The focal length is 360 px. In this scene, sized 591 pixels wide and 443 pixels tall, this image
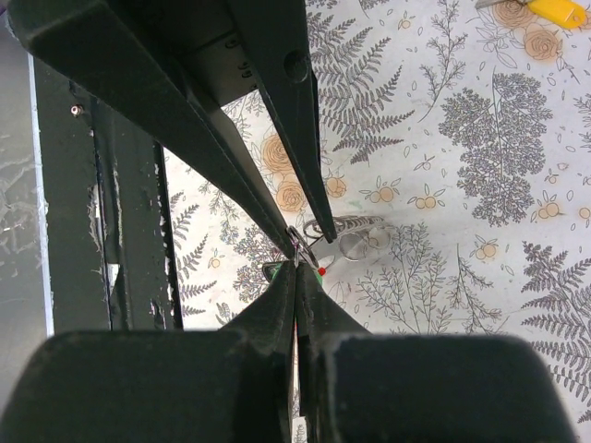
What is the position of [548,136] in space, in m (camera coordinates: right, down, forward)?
(0.205, -0.074, 0.293)

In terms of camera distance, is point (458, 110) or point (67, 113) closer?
point (458, 110)

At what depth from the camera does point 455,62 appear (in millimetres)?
310

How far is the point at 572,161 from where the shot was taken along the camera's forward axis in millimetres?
289

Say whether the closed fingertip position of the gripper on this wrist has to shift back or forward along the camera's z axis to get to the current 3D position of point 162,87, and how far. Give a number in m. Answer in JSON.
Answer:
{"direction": "back", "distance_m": 0.051}

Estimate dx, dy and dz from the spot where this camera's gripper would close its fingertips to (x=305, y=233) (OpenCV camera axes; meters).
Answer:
(0.006, -0.011, 0.164)

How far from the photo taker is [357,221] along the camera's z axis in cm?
30.8

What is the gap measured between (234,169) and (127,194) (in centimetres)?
25.4

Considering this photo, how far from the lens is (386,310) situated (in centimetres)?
29.7

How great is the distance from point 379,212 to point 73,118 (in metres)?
0.310

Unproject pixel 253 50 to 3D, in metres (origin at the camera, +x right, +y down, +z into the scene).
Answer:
(-0.013, -0.049, 0.099)

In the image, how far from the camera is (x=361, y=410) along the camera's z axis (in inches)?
1.18

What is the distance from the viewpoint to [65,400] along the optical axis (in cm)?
3.1

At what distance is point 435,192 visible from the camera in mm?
301

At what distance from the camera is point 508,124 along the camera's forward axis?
29.9cm

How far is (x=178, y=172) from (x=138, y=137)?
0.177 ft

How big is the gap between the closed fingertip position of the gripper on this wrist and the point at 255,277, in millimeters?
173

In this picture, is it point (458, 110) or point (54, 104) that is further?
point (54, 104)

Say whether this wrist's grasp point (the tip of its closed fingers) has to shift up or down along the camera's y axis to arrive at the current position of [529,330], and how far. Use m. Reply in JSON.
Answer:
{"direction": "down", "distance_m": 0.064}

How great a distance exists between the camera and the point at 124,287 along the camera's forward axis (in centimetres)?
33.0

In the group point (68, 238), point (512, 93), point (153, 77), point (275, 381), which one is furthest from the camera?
point (68, 238)

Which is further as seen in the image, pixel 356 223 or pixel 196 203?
pixel 196 203

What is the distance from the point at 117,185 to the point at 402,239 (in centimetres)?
26.7

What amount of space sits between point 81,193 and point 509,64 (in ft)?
1.323

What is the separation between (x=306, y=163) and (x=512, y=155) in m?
0.241

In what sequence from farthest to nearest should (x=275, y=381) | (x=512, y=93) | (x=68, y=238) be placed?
1. (x=68, y=238)
2. (x=512, y=93)
3. (x=275, y=381)

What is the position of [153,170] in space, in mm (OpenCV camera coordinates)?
(-137, -52, 339)
